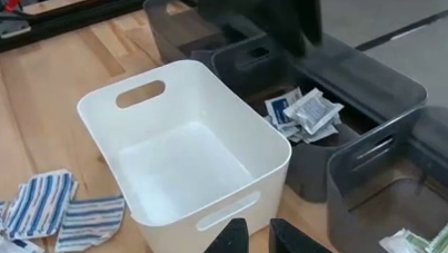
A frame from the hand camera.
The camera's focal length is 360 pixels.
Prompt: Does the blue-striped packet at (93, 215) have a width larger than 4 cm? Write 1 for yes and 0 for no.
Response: 1

